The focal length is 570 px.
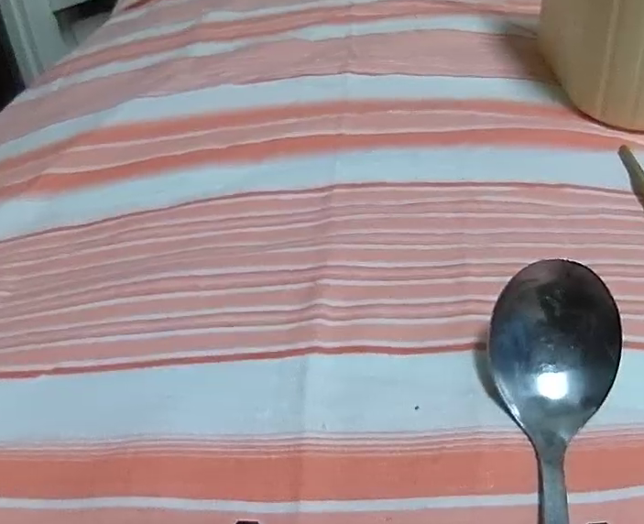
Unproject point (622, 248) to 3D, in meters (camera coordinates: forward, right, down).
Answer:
(0.173, 0.100, -0.008)

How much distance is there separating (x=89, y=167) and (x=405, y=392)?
204 mm

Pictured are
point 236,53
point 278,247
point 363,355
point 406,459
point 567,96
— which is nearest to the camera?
point 406,459

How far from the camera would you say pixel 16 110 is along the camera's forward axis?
1.256ft

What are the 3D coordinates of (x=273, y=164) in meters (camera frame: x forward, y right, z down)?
(0.235, -0.021, -0.041)

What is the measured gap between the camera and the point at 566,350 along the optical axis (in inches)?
5.00

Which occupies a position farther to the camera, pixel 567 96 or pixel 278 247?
pixel 567 96

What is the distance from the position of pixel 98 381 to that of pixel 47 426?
0.069 feet

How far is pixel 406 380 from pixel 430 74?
0.659 ft

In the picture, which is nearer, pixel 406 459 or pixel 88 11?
pixel 406 459

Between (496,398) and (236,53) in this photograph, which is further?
(236,53)

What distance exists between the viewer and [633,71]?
0.219 meters

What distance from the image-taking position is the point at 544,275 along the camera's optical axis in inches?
5.39

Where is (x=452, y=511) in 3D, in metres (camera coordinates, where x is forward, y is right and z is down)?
(0.114, 0.028, 0.055)

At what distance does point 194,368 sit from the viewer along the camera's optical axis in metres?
0.158

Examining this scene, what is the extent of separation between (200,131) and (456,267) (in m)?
0.155

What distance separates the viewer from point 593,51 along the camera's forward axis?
231 millimetres

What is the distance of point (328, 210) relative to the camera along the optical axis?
20.5 centimetres

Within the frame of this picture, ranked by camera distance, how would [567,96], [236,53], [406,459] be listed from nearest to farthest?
[406,459]
[567,96]
[236,53]

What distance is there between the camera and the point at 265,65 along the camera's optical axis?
0.328 metres

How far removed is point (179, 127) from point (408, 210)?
139mm

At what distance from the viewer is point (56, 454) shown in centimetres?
14.2

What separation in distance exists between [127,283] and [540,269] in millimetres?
135
